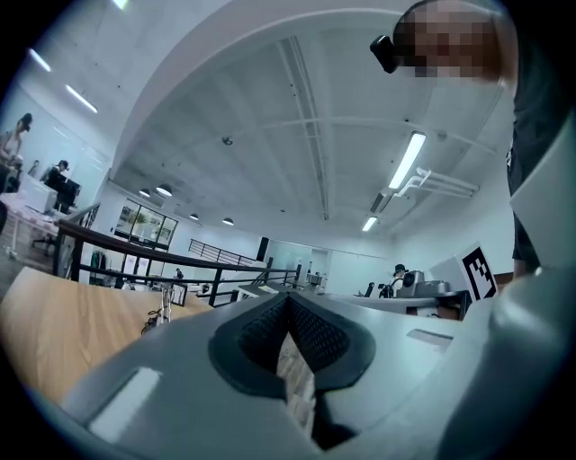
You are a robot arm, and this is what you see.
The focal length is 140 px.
Point (190,198) appears at a camera distance of 6.21 m.
The range offset of point (242,181) beyond point (374,170) is 2.12 m.
The range from the camera to point (261,242) is 6.14 m.
